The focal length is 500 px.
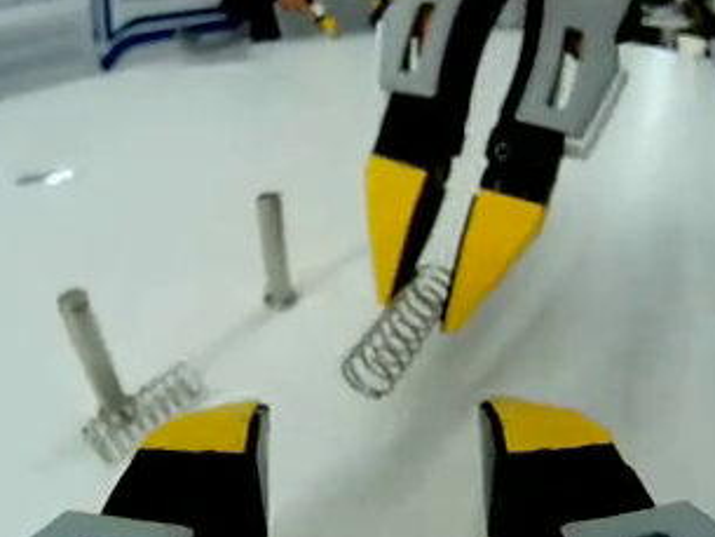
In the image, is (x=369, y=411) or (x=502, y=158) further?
(x=369, y=411)

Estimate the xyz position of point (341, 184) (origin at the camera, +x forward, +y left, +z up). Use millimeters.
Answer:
(373, 12, 64)

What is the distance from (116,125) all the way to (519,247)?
0.556 metres

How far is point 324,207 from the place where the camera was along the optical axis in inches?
13.35

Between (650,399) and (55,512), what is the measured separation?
0.227 meters

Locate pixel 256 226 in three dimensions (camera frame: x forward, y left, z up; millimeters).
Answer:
(317, 65, 26)

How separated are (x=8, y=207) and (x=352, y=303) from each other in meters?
0.308

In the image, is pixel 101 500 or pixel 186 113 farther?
pixel 186 113

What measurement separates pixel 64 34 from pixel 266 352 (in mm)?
1011

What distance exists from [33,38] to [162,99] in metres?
0.474

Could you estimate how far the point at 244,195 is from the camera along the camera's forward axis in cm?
35.7

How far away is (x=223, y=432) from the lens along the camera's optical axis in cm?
10.2

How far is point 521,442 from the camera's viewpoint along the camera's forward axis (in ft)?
0.307

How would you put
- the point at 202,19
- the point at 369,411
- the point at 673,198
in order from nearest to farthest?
1. the point at 369,411
2. the point at 673,198
3. the point at 202,19

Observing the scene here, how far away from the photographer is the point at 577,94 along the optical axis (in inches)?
5.00

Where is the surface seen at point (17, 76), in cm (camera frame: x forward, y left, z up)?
(79.2, 70.6, 35.6)

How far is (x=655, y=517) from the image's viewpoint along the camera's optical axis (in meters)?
0.060

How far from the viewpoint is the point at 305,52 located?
3.265 feet

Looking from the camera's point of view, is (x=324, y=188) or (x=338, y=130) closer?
(x=324, y=188)

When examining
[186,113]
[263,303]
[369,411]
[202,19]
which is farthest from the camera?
[202,19]

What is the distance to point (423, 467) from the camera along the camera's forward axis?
16.3 centimetres

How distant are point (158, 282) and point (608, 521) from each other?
9.74 inches

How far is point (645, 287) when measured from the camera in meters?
0.241
